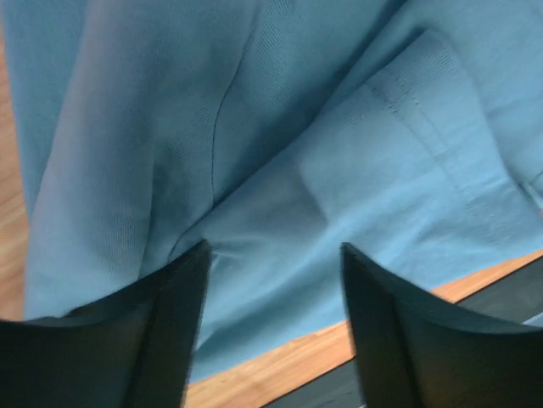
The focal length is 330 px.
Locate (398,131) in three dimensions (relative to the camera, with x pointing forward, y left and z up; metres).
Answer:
(0.138, -0.051, 0.031)

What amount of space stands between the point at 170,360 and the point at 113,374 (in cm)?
3.5

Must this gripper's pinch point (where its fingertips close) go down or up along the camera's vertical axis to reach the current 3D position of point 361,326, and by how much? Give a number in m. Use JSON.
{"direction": "down", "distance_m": 0.022}

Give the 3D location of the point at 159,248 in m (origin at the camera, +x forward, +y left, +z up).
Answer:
(0.150, 0.053, -0.019)

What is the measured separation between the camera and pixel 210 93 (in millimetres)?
125

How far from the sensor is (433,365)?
0.063 m

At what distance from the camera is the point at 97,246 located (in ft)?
0.410

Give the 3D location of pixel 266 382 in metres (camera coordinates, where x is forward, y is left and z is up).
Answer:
(0.307, 0.010, -0.164)

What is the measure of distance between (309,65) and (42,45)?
0.304 ft

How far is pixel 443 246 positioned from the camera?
0.190m

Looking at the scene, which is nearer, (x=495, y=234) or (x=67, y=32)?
(x=67, y=32)

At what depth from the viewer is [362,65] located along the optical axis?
0.430 ft

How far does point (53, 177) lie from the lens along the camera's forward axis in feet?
0.381

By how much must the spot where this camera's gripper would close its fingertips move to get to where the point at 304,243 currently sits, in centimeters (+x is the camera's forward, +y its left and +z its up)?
(1.1, -1.4, 0.3)

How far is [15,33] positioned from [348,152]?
123 mm

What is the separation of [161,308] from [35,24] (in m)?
0.097

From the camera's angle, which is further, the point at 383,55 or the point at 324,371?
the point at 324,371

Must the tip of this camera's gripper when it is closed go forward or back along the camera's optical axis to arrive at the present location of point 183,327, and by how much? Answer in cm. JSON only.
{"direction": "back", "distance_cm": 4.0}

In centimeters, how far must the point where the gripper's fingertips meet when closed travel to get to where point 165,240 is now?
5.0

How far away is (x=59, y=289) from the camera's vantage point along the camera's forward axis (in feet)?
0.444

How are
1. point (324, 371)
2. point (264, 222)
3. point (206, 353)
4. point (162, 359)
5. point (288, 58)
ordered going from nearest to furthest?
point (162, 359)
point (288, 58)
point (264, 222)
point (206, 353)
point (324, 371)

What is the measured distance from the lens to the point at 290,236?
15.7 cm

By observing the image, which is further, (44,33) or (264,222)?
(264,222)

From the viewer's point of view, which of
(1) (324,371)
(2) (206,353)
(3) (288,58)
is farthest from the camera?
(1) (324,371)

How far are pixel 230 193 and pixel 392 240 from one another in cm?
9.3

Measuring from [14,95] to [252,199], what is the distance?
9.3 centimetres

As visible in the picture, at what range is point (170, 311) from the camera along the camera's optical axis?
9.5 centimetres
